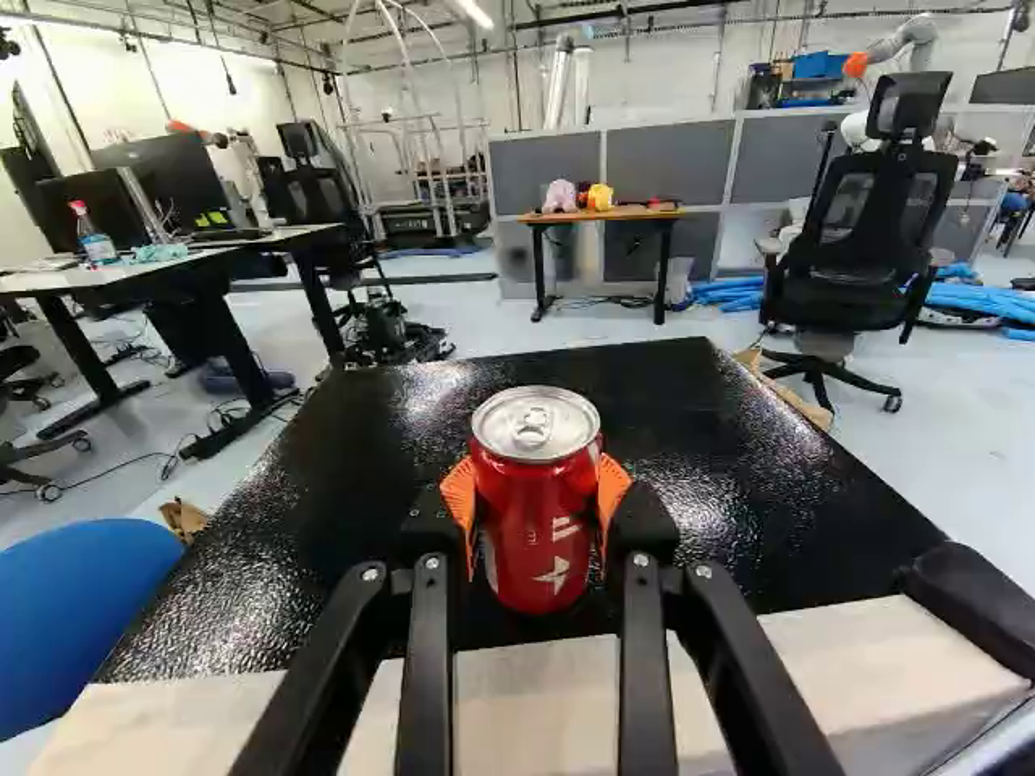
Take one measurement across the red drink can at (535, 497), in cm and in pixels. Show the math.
Actual size ≈ 11.6 cm
Edges: (535, 387), (535, 613)
Size in the image = 613 − 387 = 226 px
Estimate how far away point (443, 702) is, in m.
0.088
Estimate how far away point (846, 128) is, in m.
1.790
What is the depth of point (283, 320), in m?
3.394
